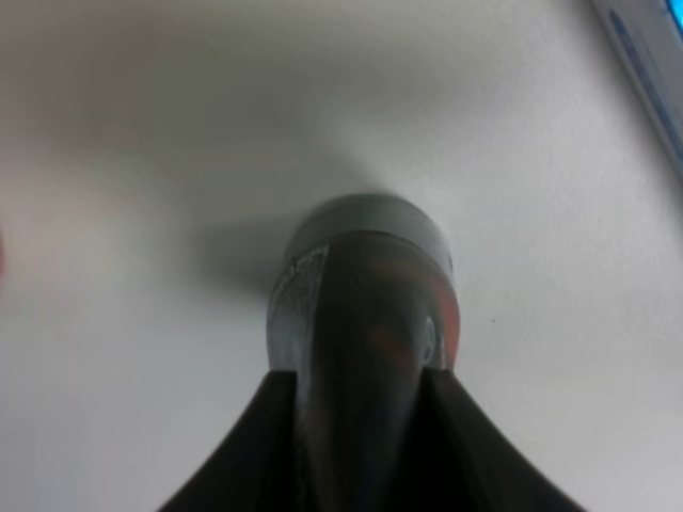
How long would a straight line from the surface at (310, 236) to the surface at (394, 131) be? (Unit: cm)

about 4 centimeters

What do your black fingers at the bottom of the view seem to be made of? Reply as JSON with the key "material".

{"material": "plastic or rubber"}

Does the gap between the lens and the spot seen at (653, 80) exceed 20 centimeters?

no

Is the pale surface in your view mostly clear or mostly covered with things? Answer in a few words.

mostly clear

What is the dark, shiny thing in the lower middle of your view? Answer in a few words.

a dark cylindrical object, possibly a container

